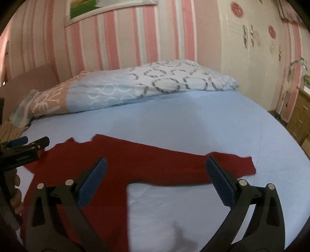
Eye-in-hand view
Which one is deeper in the image, pixel x=252, y=168 or pixel x=179, y=55? pixel x=179, y=55
What's the range from the camera to pixel x=158, y=91 (inches)? Just the number. 27.3
Compared with pixel x=144, y=211, is pixel x=81, y=43 closer to the camera? No
